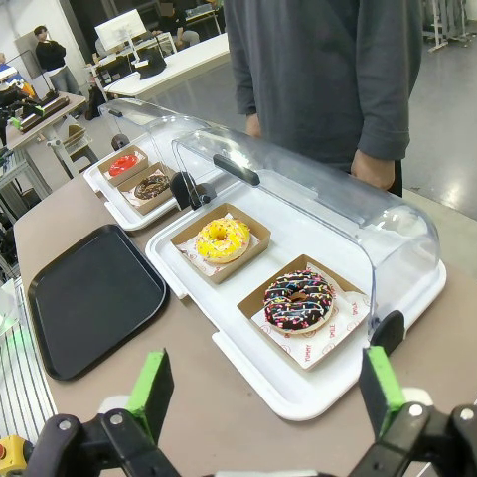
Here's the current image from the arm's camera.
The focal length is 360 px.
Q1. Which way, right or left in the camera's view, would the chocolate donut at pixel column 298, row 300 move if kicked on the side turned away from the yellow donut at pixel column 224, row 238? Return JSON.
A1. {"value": "left"}

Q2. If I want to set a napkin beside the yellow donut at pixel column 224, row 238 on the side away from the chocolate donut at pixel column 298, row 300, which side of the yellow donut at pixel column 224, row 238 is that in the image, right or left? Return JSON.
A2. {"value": "left"}

